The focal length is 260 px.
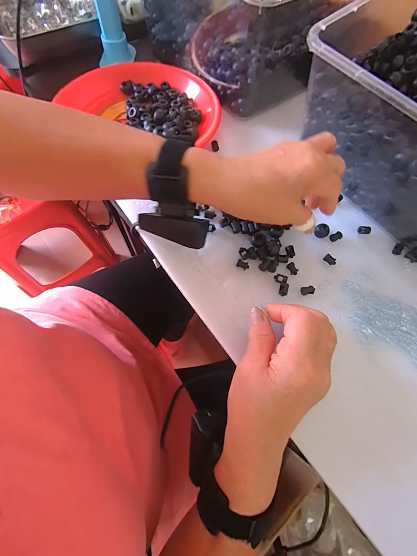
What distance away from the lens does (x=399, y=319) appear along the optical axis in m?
0.28

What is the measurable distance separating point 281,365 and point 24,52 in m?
0.59

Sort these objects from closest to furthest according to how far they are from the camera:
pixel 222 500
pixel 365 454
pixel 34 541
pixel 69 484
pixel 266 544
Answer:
1. pixel 34 541
2. pixel 69 484
3. pixel 222 500
4. pixel 365 454
5. pixel 266 544

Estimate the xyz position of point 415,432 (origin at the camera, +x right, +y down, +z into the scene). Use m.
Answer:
(0.192, 0.143, 0.242)

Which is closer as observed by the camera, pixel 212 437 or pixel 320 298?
pixel 212 437

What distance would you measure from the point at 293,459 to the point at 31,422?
404mm

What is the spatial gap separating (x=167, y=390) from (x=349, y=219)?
1.192ft

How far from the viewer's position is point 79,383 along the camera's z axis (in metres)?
0.25

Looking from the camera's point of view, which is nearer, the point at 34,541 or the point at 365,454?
the point at 34,541

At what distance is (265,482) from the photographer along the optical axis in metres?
0.20

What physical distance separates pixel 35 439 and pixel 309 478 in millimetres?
379

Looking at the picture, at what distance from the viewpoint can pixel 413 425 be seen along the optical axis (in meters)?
0.24

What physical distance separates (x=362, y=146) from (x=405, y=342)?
0.703 feet

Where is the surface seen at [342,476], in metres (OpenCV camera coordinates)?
(0.116, 0.173, 0.227)

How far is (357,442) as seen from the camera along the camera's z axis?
0.786 ft

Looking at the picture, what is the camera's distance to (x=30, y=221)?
0.70 m

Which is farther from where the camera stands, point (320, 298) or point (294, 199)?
point (320, 298)

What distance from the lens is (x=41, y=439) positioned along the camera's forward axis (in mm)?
186

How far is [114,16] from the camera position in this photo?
41.5 cm

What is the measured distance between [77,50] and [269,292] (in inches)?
20.68

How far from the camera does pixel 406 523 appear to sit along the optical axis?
0.21 m

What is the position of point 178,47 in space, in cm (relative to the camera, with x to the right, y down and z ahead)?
(-4.7, -36.3, 41.1)

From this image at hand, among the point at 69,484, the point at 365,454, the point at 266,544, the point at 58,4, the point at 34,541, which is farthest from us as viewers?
the point at 58,4
